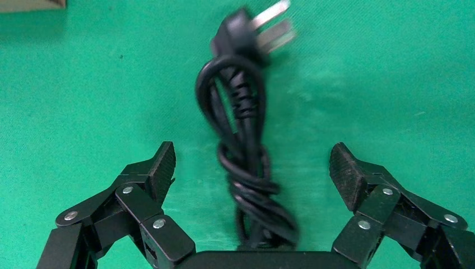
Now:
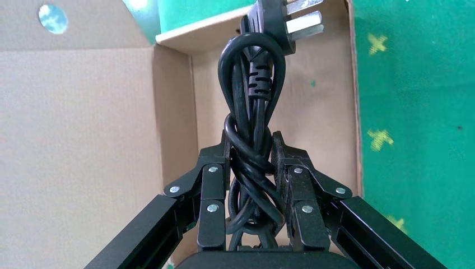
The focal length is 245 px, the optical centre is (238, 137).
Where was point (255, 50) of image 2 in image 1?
moved
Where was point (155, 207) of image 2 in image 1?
on the gripper
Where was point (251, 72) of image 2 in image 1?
moved
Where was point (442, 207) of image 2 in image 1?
out of view
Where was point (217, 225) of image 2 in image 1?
on the gripper
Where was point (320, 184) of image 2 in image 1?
on the gripper
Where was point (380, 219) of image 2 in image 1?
on the gripper
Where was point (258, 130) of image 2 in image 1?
moved
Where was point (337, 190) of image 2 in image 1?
on the gripper
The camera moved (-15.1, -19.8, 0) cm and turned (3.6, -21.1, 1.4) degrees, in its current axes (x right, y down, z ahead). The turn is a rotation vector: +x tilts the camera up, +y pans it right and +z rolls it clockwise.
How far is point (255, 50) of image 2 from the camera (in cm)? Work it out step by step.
In image 1: it moved, so can't triangulate
Estimated depth: about 13.5 cm
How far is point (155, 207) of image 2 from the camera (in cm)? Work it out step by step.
In image 1: it moves with the camera, so can't triangulate
Estimated depth: about 9.7 cm
